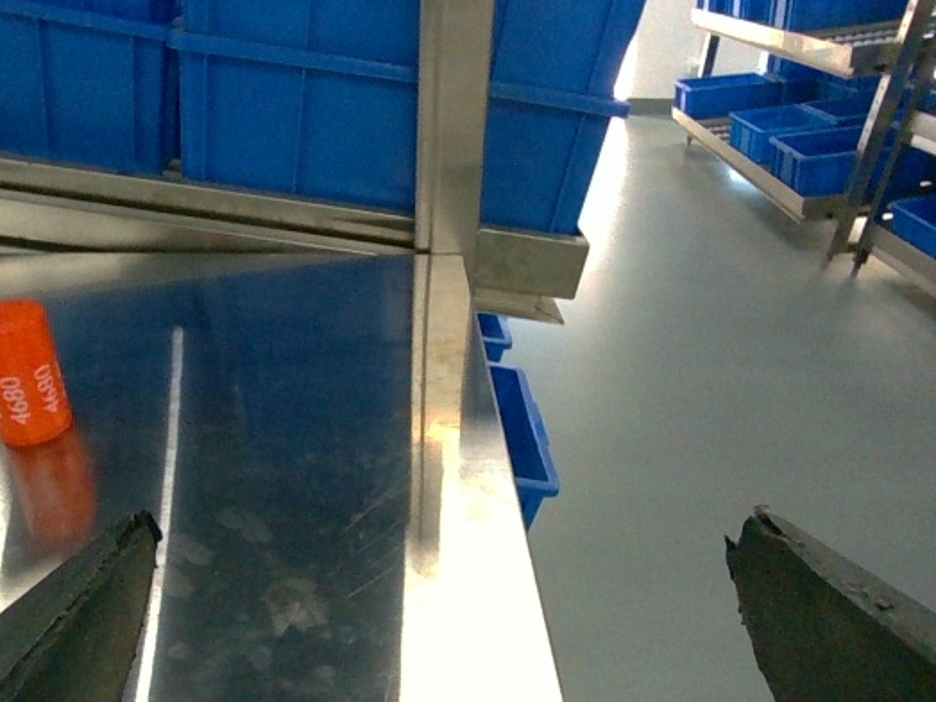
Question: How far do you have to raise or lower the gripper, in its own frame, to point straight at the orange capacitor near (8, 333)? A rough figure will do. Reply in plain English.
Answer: The up/down move of the end effector in its own frame that lines it up with the orange capacitor near (8, 333) is 120 mm down.

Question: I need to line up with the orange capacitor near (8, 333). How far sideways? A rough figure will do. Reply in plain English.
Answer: Centering the tool tip on the orange capacitor near (8, 333) calls for a sideways translation of 228 mm left.

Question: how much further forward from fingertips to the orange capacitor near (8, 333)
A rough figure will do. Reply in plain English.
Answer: The orange capacitor near (8, 333) lies ahead of the gripper tips, along the gripper axis, by 293 mm.

